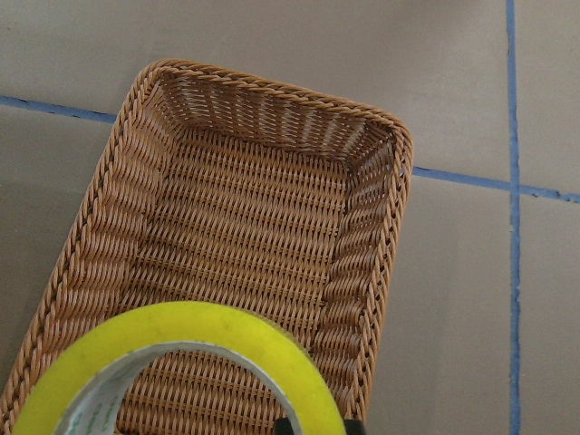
From where the picture was taken, the point at (x=351, y=395) is about 30.5 cm away.
Of the point at (x=549, y=125) and the point at (x=385, y=179), the one sitting further away is the point at (x=549, y=125).
Measured from the camera, the point at (x=439, y=253) is 40.8 cm away.
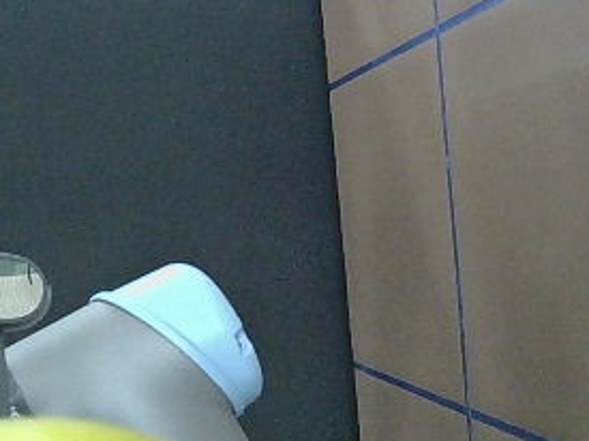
From where the picture was taken, the point at (x=266, y=150) is about 141.4 cm away.
Of the point at (x=585, y=427) and the point at (x=354, y=65), the one sitting further away is the point at (x=354, y=65).
Measured from the camera, the point at (x=378, y=191) is 125.4 cm away.
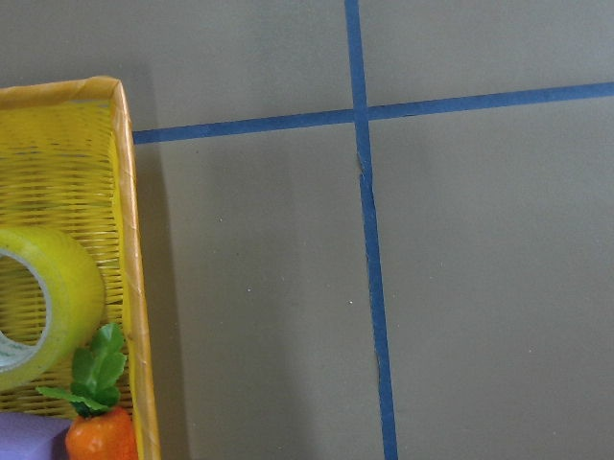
From where the picture was taken, the point at (x=209, y=57) is about 33.9 cm away.
Of the point at (x=188, y=246) and the point at (x=44, y=340), the one sitting further away is the point at (x=188, y=246).
Measured from the camera, the point at (x=57, y=343) is 28.9 cm away.
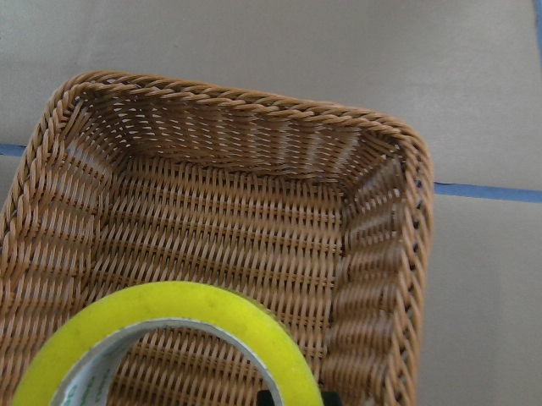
From where the picture was taken, the point at (x=361, y=103) is about 32.6 cm away.
Of the point at (x=345, y=94) and the point at (x=218, y=281), the one sitting further away is the point at (x=345, y=94).
Measured from the camera, the point at (x=248, y=276) is 27.9 cm away.
